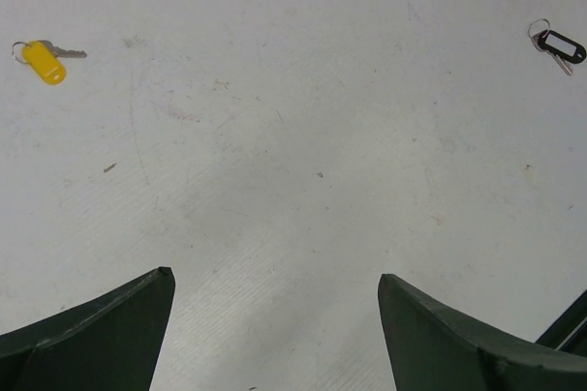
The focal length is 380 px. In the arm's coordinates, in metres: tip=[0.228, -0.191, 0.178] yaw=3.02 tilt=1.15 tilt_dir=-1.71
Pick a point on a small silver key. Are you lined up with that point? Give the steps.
Small silver key: at (59, 52)
Spot straight below the gripper: (275, 311)
Gap right in the picture ≈ -0.209 m
Gap up in the picture ≈ 0.236 m
Picture right, in the arm's axes = (cos(yaw), sin(yaw)) = (cos(3.02), sin(3.02)) = (-0.993, 0.121)
Picture up, in the arm's axes = (-sin(yaw), cos(yaw)) = (-0.121, -0.993)
Move = gap right × picture right + gap up × picture up = -0.209 × (-0.993, 0.121) + 0.236 × (-0.121, -0.993) = (0.179, -0.260) m
New position = tip + move = (0.228, -0.191) + (0.179, -0.260) = (0.407, -0.451) m
Length of the move = √(0.179² + (-0.260)²) = 0.316 m
Lined up (within 0.02 m)? 0.316 ≥ 0.02, so no
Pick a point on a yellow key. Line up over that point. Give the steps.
Yellow key: at (35, 52)
Spot straight below the gripper: (275, 311)
Gap right in the picture ≈ -0.229 m
Gap up in the picture ≈ 0.232 m
Picture right, in the arm's axes = (cos(yaw), sin(yaw)) = (cos(3.02), sin(3.02)) = (-0.993, 0.121)
Picture up, in the arm's axes = (-sin(yaw), cos(yaw)) = (-0.121, -0.993)
Move = gap right × picture right + gap up × picture up = -0.229 × (-0.993, 0.121) + 0.232 × (-0.121, -0.993) = (0.199, -0.258) m
New position = tip + move = (0.228, -0.191) + (0.199, -0.258) = (0.427, -0.449) m
Length of the move = √(0.199² + (-0.258)²) = 0.326 m
Lined up before moving (within 0.02 m)? 0.326 ≥ 0.02, so no
